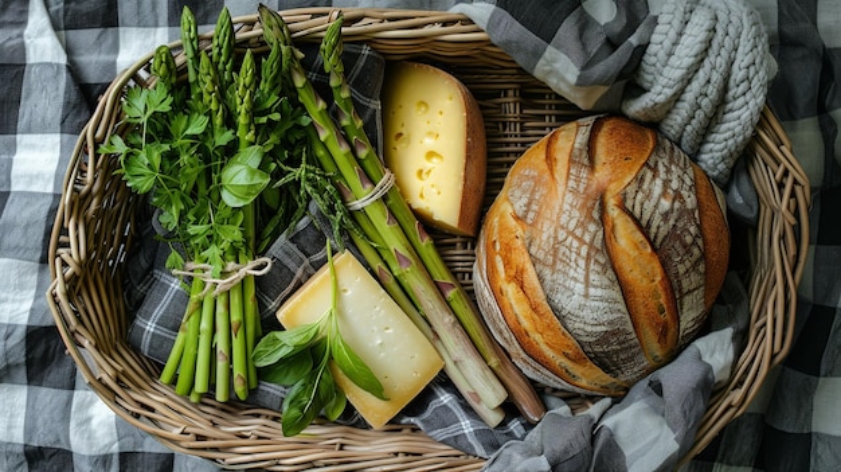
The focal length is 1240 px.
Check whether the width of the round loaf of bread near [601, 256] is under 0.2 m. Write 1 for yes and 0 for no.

1

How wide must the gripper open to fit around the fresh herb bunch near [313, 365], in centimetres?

approximately 6.5 cm

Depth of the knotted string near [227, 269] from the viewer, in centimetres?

approximately 63.8 cm

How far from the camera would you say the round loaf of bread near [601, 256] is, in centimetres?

approximately 60.8 cm

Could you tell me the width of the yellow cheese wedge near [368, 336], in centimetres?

approximately 4.8 cm

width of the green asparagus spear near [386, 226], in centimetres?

approximately 1.4 cm

